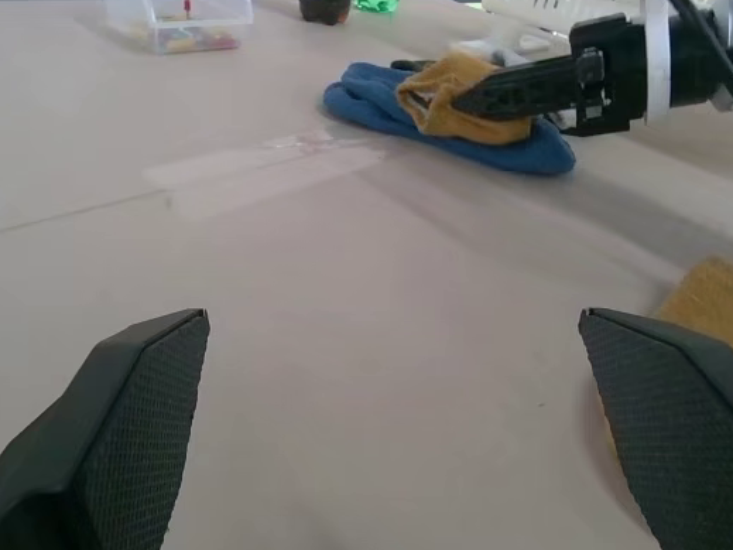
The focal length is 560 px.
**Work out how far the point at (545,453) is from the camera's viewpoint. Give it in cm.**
18.0 centimeters

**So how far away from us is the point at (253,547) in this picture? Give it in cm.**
13.5 centimeters

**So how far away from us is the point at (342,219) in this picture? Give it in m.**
0.284 meters

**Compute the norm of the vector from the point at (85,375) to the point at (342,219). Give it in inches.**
8.6 inches

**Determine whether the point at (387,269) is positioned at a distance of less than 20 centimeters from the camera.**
No

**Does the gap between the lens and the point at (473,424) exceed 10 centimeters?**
Yes

